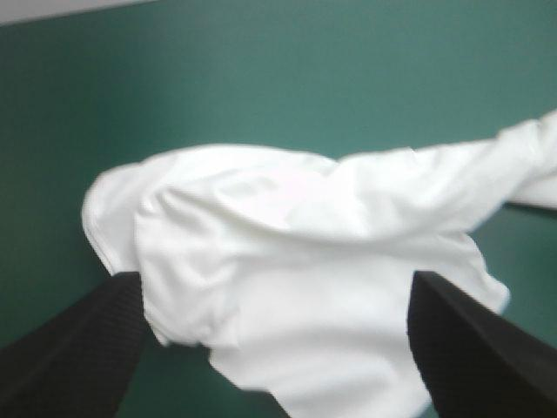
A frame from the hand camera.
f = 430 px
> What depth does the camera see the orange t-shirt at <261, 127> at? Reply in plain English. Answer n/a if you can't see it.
n/a
